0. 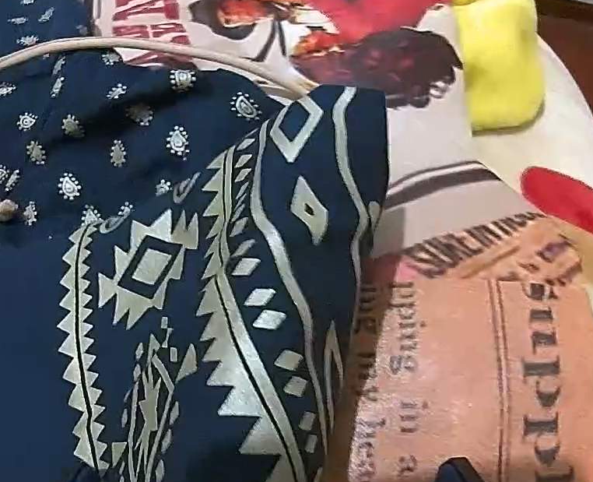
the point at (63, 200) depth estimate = 0.186 metres
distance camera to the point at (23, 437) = 0.112 metres
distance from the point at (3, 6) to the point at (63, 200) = 0.164 metres
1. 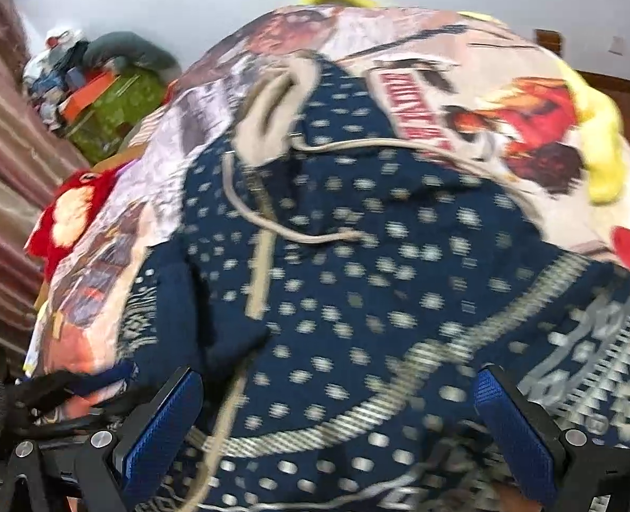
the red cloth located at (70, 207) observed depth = 0.570 metres
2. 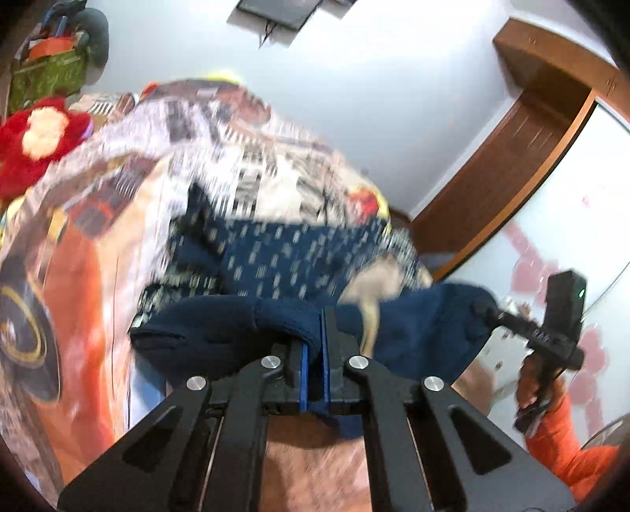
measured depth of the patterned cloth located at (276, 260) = 0.312 metres
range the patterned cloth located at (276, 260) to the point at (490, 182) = 2.248 metres
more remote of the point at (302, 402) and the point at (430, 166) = The point at (430, 166)
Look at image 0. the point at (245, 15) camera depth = 0.265 metres
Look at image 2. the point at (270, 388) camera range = 0.071 metres
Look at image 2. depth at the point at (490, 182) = 1.704 metres
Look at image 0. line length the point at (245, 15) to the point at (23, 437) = 0.250 metres
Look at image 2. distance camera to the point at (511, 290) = 0.994 metres
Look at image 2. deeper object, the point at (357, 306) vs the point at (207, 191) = The point at (207, 191)
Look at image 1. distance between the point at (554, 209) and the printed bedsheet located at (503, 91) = 0.160 metres
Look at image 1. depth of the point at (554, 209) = 0.229 metres
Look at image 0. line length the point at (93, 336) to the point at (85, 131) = 0.100 metres
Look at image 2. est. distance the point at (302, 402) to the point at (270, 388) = 0.012 metres
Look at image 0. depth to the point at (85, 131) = 0.185 metres
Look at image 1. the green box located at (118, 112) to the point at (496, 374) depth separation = 1.170 metres
